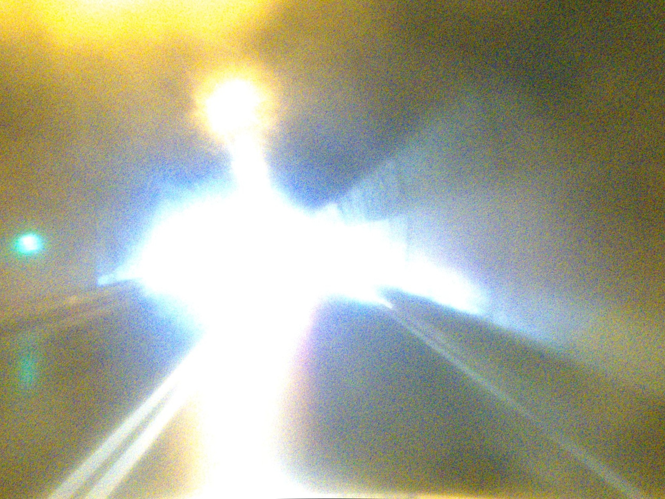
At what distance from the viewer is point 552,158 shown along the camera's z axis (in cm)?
1021

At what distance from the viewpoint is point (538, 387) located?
276 inches

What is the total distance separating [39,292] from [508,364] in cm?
1264

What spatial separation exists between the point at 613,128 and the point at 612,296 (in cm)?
197

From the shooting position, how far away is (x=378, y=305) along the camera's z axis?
59.3 ft

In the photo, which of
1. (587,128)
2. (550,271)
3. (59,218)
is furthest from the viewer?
(59,218)

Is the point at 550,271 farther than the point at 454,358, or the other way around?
the point at 550,271

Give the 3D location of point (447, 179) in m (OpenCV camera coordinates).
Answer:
(2.89, -1.68, 16.95)

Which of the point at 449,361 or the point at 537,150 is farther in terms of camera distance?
the point at 537,150

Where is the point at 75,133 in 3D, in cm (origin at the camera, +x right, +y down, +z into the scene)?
(-676, -290, 1760)

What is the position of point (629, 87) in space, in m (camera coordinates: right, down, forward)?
(3.42, -1.77, 7.72)

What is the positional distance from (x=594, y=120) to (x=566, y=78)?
80 cm

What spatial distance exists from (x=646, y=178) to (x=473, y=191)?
284 inches

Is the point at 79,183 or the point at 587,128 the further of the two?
the point at 79,183

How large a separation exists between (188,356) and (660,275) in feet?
19.3

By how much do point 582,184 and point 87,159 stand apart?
1486 centimetres

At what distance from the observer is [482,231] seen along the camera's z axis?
47.1ft

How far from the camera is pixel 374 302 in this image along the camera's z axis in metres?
19.5

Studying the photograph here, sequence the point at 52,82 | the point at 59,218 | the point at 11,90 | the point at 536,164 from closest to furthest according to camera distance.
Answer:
the point at 536,164, the point at 11,90, the point at 52,82, the point at 59,218

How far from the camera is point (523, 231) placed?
38.3ft

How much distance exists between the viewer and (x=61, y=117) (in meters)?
16.6

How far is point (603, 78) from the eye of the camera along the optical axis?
8.32 meters

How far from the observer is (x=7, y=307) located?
14250mm
